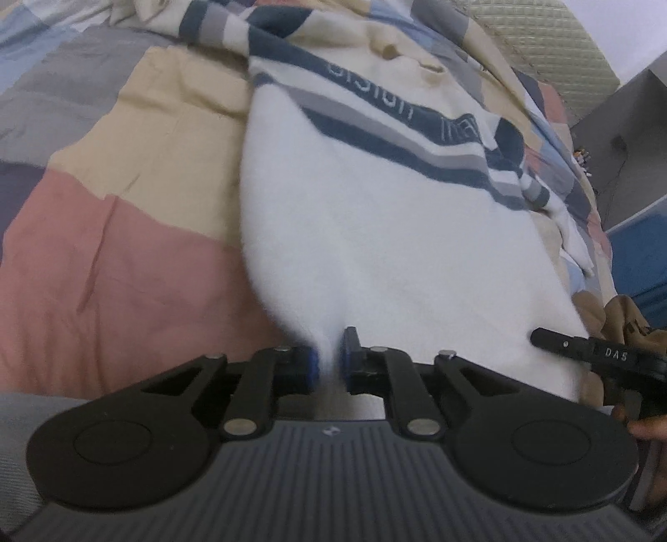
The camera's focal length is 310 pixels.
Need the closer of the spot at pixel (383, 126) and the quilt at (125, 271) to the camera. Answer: The quilt at (125, 271).
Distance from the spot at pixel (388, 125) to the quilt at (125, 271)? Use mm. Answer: Roughly 322mm.
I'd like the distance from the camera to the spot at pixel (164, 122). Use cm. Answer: Approximately 26cm.
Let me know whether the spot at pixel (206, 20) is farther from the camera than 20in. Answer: nope
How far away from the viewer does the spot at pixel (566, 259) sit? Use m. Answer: The depth is 0.59m.
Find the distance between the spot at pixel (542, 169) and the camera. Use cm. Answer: About 73cm from the camera.
